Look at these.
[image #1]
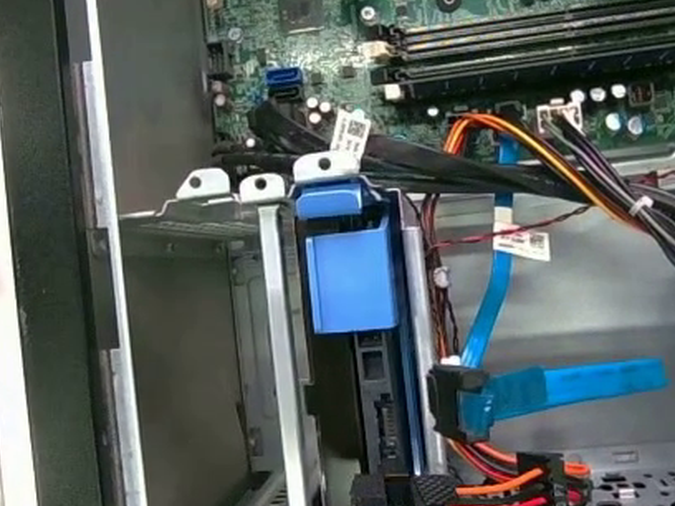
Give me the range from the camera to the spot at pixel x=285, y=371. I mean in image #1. 0.178 metres
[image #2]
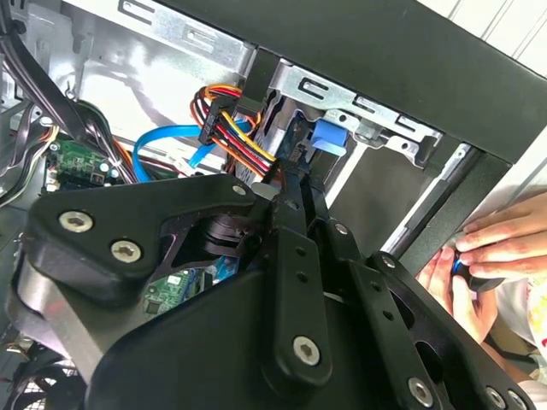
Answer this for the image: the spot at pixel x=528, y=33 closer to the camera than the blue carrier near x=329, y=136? No
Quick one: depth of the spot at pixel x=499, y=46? 0.299 metres
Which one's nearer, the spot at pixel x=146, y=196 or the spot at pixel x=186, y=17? The spot at pixel x=146, y=196
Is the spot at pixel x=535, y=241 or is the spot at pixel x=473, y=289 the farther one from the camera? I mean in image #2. The spot at pixel x=473, y=289
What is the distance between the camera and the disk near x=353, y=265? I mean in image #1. 0.173 metres
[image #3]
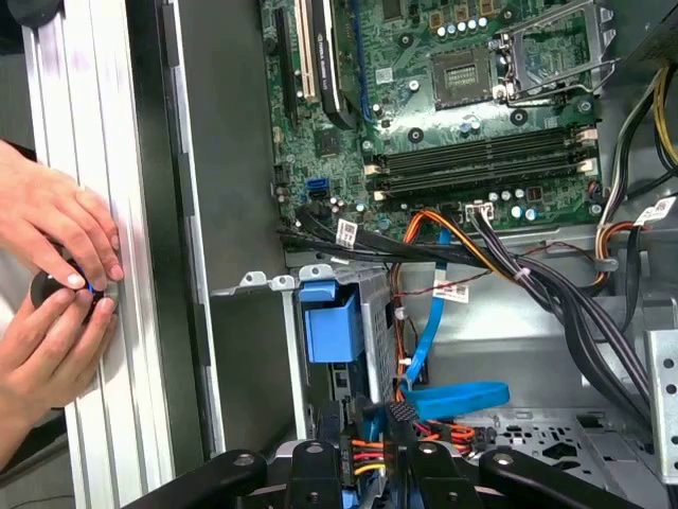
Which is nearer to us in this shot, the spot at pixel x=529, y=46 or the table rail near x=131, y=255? The spot at pixel x=529, y=46
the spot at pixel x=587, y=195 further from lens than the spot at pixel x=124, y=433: No
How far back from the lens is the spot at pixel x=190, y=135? 0.211 metres
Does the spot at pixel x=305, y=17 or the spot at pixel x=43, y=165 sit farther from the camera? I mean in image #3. The spot at pixel x=43, y=165
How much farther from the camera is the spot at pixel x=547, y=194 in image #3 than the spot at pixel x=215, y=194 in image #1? 0.120 metres
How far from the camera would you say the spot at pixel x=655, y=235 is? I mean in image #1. 0.239 metres
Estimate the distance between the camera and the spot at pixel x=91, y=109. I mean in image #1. 0.174 metres
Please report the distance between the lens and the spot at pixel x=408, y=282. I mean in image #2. 0.111 metres
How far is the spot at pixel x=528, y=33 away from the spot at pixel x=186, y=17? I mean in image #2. 0.323 metres
